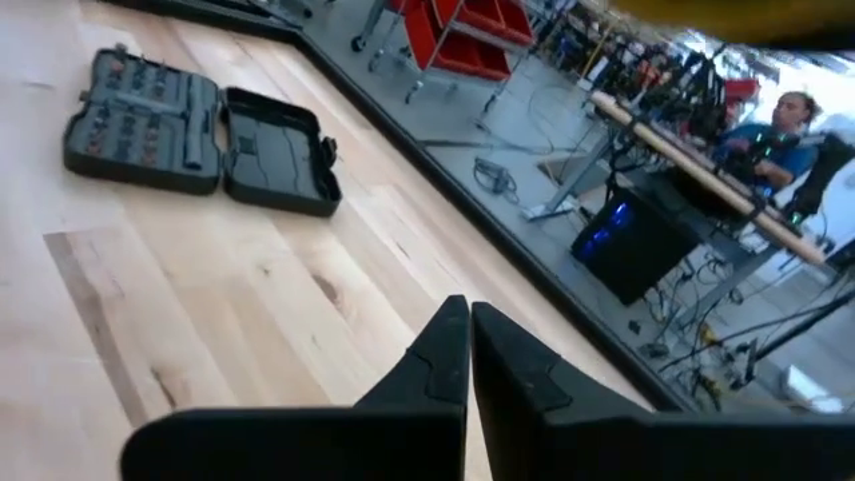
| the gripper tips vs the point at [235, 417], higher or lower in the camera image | higher |
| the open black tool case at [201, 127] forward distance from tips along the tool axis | 253mm |
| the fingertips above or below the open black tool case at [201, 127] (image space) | below |
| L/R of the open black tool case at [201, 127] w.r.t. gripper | left |
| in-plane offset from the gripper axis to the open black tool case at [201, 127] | 191mm to the left, then 22mm up |
